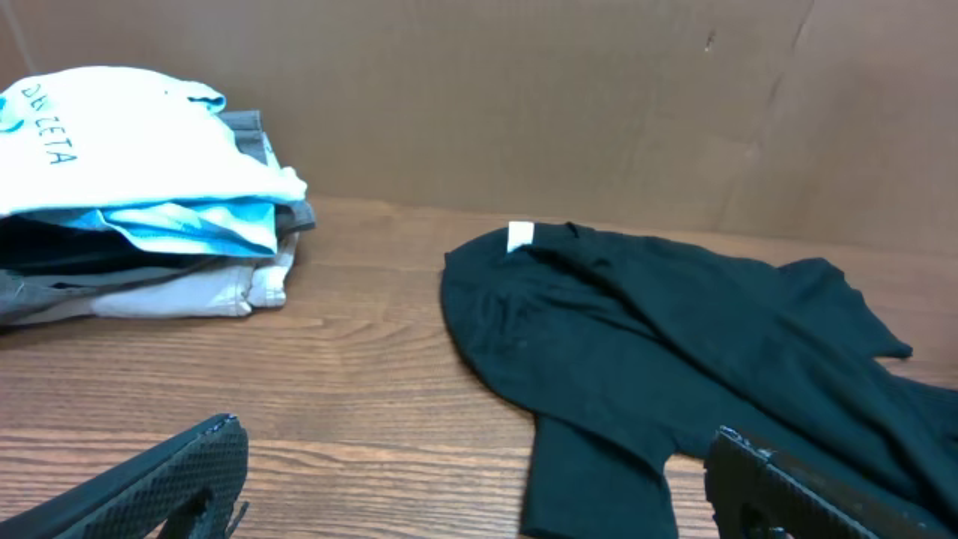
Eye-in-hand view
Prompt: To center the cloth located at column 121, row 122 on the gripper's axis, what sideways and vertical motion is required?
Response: Left 0.26 m, up 0.02 m

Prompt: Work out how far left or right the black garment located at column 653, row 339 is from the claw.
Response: Right 0.15 m

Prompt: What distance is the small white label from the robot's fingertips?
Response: 0.45 m

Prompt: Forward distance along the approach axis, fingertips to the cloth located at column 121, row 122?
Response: 0.29 m

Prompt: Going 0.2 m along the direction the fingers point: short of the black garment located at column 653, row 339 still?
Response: Yes

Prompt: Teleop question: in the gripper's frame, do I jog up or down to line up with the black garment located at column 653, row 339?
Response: Down

